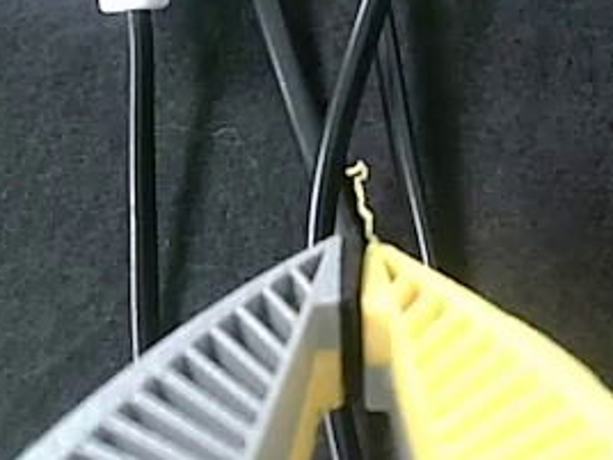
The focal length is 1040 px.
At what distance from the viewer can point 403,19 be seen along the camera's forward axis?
0.521 ft

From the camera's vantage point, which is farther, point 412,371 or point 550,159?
point 550,159

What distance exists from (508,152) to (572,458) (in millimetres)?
63

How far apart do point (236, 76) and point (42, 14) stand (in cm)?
4.2

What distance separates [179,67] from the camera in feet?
0.571

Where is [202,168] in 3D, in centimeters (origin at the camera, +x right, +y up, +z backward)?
(-1.7, 1.0, -17.0)

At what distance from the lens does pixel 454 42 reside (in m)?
0.155

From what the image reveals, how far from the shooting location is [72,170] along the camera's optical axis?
7.10 inches

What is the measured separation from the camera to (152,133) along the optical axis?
173 millimetres

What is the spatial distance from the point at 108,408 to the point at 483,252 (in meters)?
0.065

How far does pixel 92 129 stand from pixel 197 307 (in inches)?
1.46

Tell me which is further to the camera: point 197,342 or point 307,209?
point 307,209

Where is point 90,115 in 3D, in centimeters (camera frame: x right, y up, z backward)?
(-3.7, 2.0, -18.0)

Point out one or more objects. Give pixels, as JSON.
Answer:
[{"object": "black cord", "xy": [362, 60]}]

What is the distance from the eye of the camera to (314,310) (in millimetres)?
119

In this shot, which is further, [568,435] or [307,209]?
[307,209]

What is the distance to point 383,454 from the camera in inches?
5.86

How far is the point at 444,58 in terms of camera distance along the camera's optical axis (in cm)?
15.6
